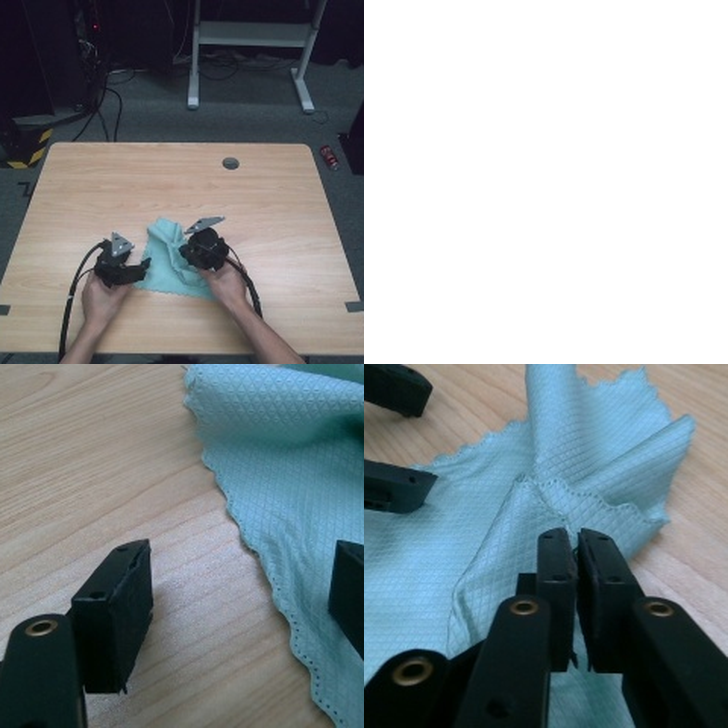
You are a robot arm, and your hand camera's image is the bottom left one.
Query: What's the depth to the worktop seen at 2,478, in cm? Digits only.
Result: 14.2
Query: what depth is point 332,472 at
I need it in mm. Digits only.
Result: 129
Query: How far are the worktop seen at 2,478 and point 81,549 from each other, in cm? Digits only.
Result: 5.2
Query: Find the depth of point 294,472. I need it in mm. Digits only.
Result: 133
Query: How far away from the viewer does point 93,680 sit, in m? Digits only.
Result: 0.071
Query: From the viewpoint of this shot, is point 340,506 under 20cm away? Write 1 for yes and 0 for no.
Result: 1
